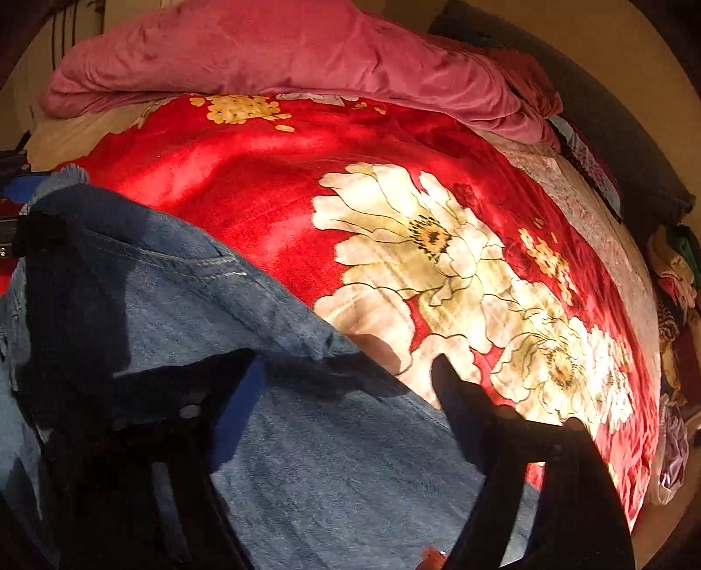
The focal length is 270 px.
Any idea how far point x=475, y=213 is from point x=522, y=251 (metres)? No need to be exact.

Roughly 0.06 metres in a straight line.

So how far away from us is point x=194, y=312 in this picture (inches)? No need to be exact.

I'd estimate 4 inches.

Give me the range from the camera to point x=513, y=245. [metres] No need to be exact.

0.22 metres or so.

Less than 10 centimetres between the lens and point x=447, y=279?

no

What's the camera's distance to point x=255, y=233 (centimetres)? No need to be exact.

Depth: 14 centimetres.

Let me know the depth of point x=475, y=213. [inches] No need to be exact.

I'd say 9 inches.

